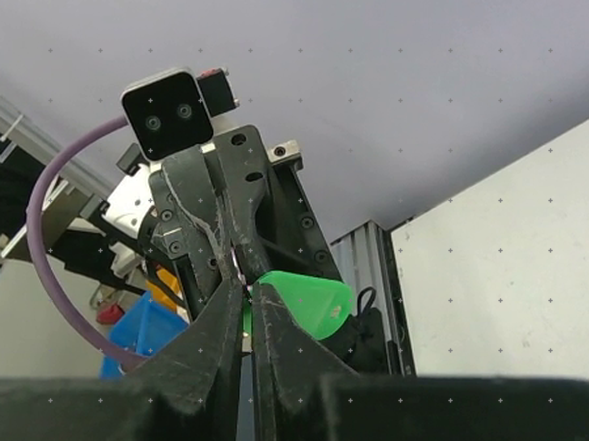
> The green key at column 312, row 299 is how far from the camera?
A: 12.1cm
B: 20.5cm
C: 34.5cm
B
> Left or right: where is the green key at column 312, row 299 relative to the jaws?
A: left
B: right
B
